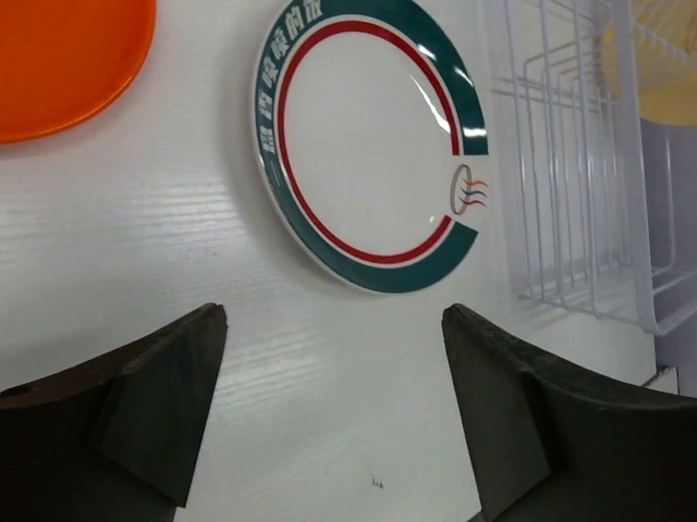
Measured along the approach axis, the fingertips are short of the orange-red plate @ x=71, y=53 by ten centimetres.
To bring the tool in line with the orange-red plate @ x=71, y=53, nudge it left.
